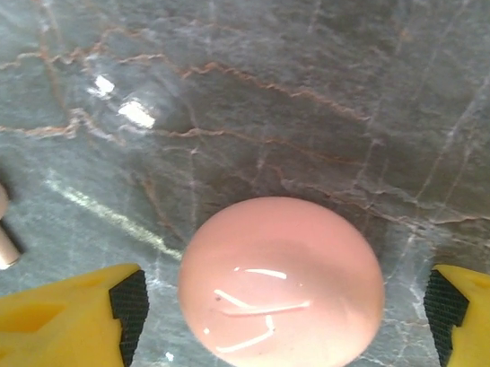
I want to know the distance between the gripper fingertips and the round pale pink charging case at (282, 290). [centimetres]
1.9 cm, roughly.
